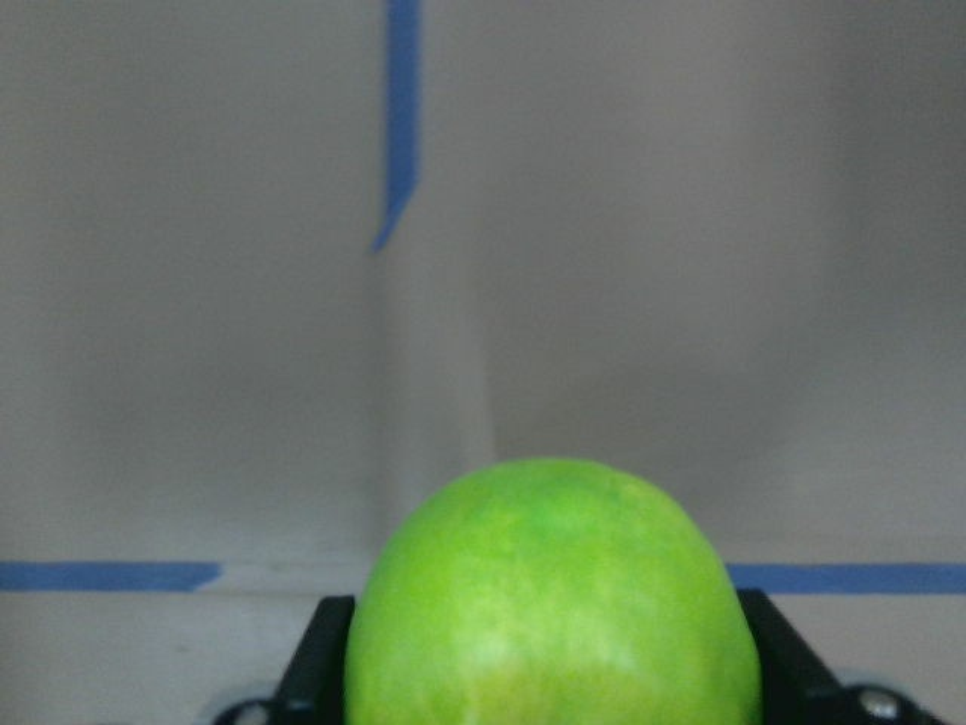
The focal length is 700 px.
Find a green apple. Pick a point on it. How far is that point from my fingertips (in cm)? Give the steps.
Where the fingertips would meet: at (537, 615), depth ~ 16.0 cm
Green apple: at (548, 592), depth ~ 12.4 cm
Forward = object depth - fingertip depth = 12.4 - 16.0 = -3.6 cm
Right of the fingertips ~ -0.1 cm
Down from the fingertips ~ -1.7 cm
Straight-line distance = sqrt(forward**2 + right**2 + down**2) = sqrt((-3.6)**2 + (-0.1)**2 + (-1.7)**2) = 4.0 cm
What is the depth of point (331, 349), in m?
0.214
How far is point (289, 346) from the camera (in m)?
0.215
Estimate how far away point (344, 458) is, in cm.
21.8
